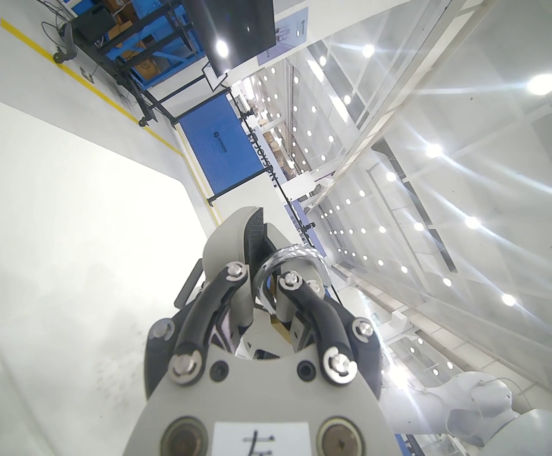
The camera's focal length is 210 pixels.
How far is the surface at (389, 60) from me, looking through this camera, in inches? 192.1 in
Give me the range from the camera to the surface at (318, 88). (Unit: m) 6.481 m
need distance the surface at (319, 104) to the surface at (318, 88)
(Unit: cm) 48.8 cm
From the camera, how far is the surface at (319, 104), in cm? 679.9 cm
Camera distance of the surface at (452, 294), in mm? 5456 mm
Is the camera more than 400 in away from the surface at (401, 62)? Nope
